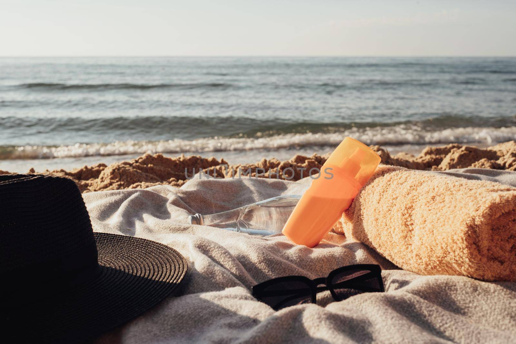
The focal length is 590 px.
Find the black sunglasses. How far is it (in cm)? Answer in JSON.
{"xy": [310, 288], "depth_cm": 61.2}
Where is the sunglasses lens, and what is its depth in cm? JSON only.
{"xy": [355, 283], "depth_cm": 62.9}
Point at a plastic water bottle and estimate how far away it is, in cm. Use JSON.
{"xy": [253, 216], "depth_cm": 88.5}
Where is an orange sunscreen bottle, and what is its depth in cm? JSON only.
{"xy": [331, 191], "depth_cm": 73.4}
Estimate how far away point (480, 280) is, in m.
0.605
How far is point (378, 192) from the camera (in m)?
0.717
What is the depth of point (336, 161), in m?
0.732
